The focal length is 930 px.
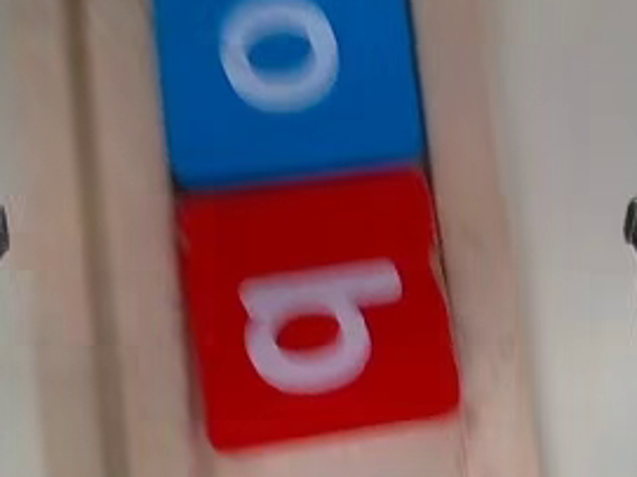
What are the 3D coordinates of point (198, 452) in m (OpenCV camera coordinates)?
(-0.017, 0.029, 0.129)

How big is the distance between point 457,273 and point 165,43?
0.050m

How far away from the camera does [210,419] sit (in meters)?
0.120

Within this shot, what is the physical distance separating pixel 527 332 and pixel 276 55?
6.1cm

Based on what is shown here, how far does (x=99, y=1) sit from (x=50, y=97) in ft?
0.049

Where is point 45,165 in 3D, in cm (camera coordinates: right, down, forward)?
(-3.8, -1.0, 12.6)

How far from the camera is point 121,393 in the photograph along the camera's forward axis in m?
0.124

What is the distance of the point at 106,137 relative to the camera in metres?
0.124

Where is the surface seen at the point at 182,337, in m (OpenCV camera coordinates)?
(-0.018, 0.013, 0.123)

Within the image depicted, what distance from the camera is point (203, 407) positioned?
0.402 ft

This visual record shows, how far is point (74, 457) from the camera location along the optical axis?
4.98 inches

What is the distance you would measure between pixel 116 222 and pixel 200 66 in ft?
0.078

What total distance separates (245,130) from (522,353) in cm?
5.9

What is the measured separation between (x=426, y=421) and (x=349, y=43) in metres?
0.052

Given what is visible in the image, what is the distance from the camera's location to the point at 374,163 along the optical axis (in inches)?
4.72

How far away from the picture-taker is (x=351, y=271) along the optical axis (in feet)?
0.391

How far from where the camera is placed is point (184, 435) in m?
0.125

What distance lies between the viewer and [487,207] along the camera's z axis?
0.132m
